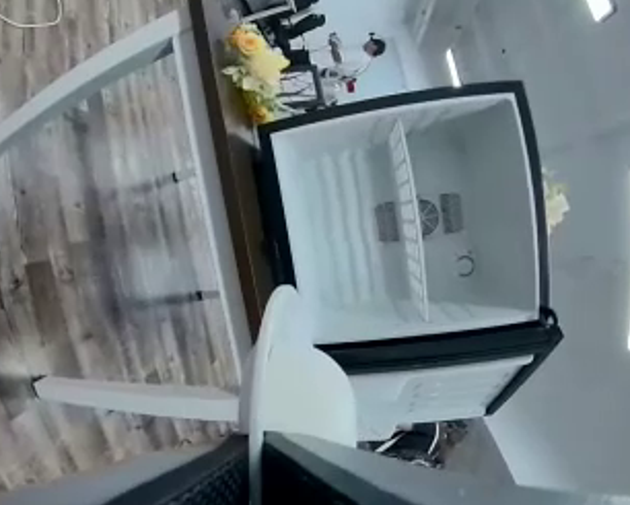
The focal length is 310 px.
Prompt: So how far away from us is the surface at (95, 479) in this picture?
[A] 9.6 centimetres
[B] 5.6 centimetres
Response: [B]

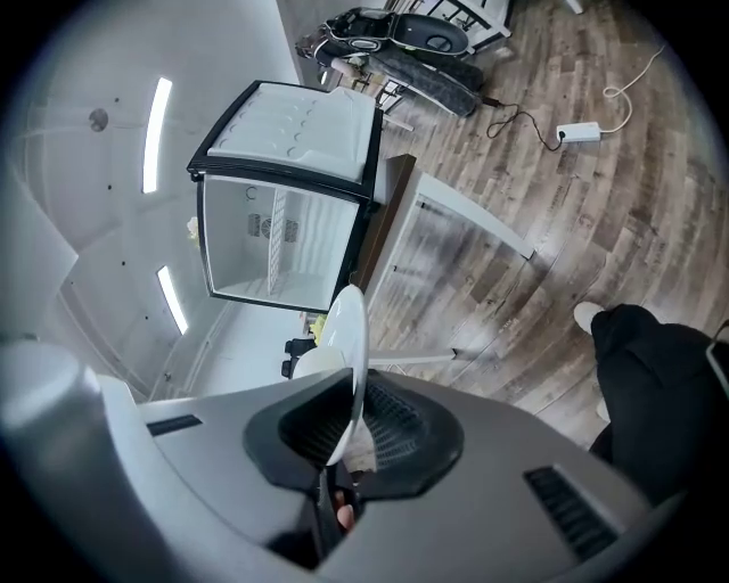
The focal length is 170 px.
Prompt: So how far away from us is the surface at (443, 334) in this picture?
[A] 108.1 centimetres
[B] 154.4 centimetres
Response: [A]

